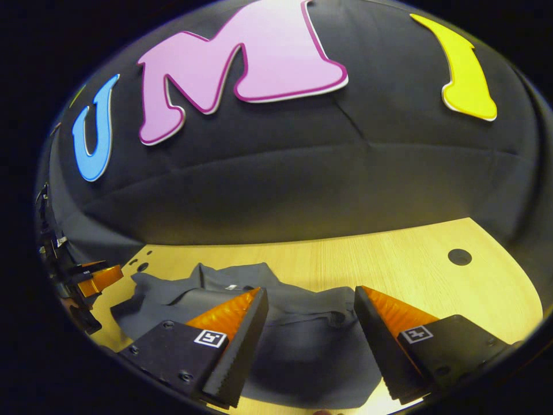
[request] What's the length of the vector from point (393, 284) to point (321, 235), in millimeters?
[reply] 188 mm
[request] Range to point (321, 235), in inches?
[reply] 14.8 in
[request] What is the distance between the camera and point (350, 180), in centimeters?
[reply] 26.8 cm
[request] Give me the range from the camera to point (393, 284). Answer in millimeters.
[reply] 226 mm
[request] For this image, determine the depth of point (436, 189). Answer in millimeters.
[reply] 245 mm
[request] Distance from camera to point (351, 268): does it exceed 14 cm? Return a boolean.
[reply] True
